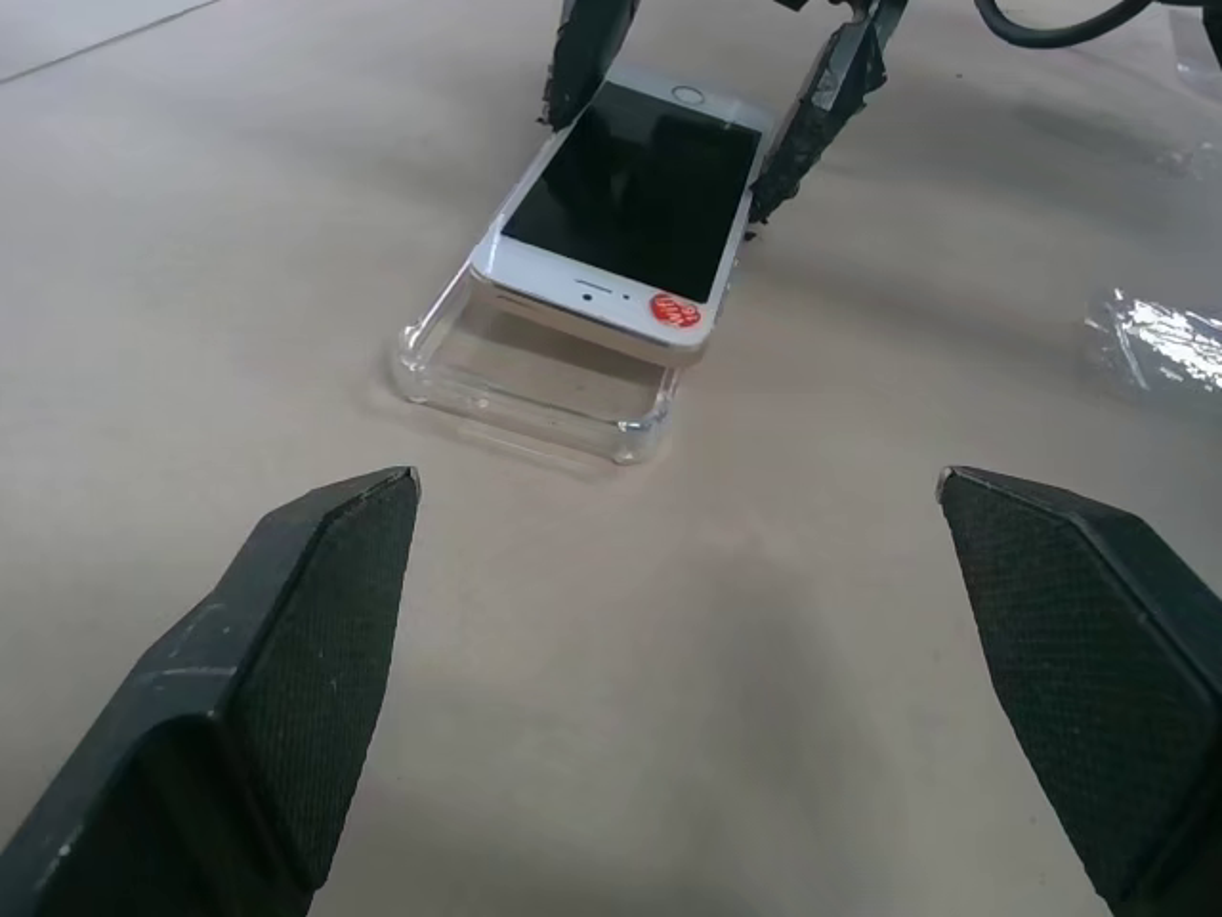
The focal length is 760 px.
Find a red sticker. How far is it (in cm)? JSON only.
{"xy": [671, 310], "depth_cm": 16.1}
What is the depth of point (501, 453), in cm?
14.5
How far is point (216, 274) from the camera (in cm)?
16.2
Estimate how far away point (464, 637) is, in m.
0.118
